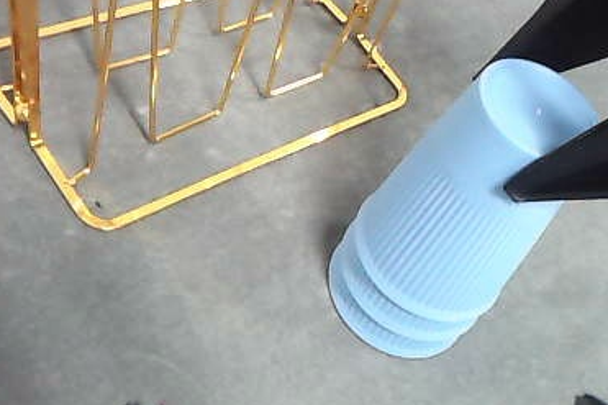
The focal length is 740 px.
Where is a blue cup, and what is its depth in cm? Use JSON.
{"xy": [435, 243], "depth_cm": 32.7}
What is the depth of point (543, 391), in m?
0.41
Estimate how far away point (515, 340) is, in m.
0.43
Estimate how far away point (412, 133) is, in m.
0.48
